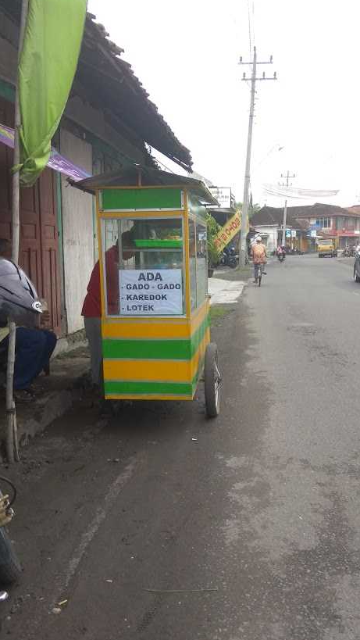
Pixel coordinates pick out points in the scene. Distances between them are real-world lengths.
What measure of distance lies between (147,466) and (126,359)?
3.33ft

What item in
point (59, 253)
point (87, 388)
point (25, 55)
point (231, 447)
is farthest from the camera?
point (59, 253)

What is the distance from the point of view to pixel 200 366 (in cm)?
554

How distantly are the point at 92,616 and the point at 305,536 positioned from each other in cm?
131

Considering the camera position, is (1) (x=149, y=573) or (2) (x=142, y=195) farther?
(2) (x=142, y=195)

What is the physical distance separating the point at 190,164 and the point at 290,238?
62.2 m

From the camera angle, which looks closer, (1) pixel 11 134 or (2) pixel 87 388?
(1) pixel 11 134

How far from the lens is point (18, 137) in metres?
4.03

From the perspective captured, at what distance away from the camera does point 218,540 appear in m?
3.22

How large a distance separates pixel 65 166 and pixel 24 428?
2852mm

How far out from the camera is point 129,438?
16.1ft

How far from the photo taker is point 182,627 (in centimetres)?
249

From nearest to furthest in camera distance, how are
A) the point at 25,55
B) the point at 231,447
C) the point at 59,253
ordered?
the point at 25,55 → the point at 231,447 → the point at 59,253

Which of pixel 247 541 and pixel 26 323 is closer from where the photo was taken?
pixel 247 541

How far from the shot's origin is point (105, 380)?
496 cm

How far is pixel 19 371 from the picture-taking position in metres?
5.21

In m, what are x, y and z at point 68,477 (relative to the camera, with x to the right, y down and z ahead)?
(-0.80, 1.14, 4.11)

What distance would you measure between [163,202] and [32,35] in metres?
1.56

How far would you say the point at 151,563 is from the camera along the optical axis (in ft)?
9.84

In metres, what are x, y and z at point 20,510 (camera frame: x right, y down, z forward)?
(-1.01, 1.21, 3.63)

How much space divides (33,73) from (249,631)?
3621mm

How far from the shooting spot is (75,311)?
8877 millimetres

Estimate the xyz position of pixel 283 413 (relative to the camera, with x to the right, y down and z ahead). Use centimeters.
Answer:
(102, 93, 562)
